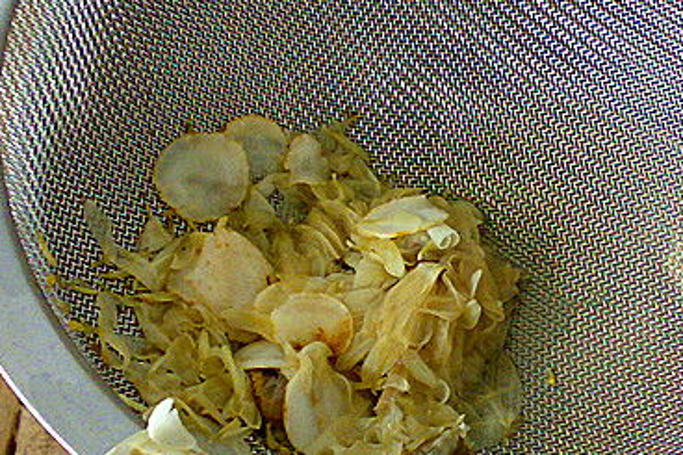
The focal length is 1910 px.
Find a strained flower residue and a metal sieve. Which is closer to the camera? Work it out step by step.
Strained flower residue: at (305, 314), depth ~ 35.4 cm
Metal sieve: at (518, 82), depth ~ 40.1 cm
Depths: 35.4 < 40.1
Closer: strained flower residue
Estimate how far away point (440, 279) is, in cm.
36.7
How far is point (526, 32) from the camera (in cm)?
39.8
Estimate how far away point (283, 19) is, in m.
0.389
